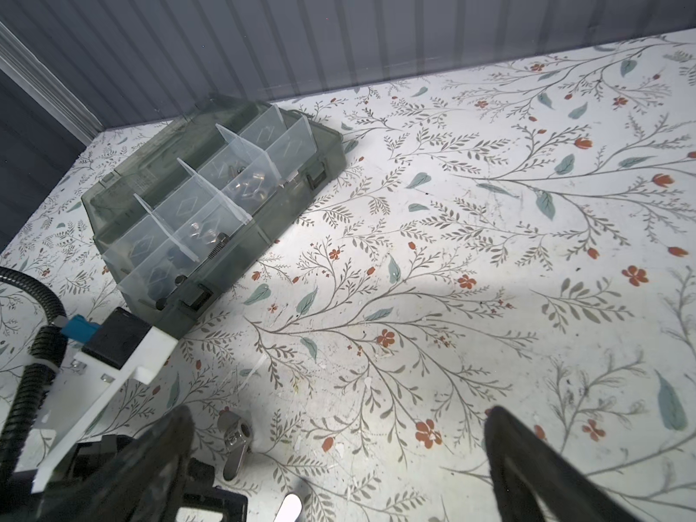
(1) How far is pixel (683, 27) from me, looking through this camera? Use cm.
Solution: Approximately 38.1 cm.
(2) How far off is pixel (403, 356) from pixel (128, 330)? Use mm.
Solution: The distance is about 208 mm.
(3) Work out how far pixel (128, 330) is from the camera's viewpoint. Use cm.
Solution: 18.7 cm.
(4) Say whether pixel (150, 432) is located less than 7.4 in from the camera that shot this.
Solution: Yes
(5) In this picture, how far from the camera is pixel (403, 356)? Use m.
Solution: That's 0.260 m.
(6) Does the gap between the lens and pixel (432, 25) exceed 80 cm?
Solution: No
